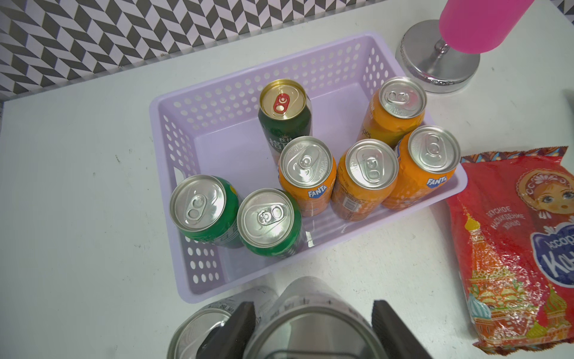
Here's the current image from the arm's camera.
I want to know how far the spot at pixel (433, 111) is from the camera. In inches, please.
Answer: 14.3 in
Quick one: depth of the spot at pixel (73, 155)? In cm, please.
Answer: 34.3 cm
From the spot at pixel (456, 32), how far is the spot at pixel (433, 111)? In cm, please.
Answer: 12.5 cm
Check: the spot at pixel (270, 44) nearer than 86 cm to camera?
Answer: yes
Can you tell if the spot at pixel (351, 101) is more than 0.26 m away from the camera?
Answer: yes
